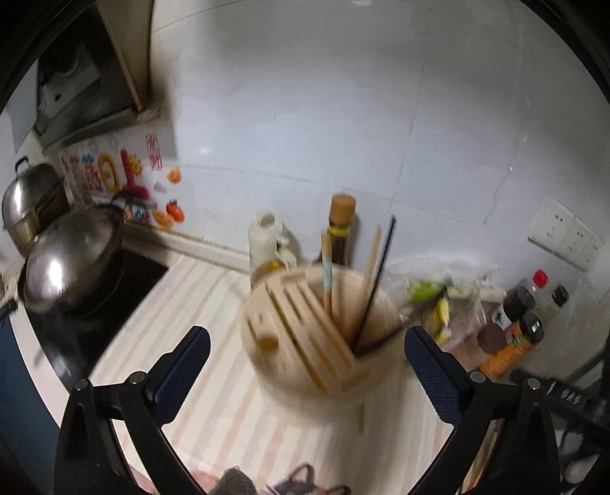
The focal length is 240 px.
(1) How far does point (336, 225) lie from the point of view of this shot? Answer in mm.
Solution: Looks like 308 millimeters.
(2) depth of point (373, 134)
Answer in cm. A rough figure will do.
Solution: The camera is 26 centimeters from point (373, 134).
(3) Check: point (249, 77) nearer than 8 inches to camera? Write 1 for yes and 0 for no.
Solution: 0
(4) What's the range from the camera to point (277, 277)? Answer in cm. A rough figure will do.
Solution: Its depth is about 24 centimeters.
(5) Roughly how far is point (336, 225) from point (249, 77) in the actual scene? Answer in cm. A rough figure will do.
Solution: Straight line: 25 centimeters.
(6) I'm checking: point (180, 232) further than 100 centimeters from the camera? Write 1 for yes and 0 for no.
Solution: 0
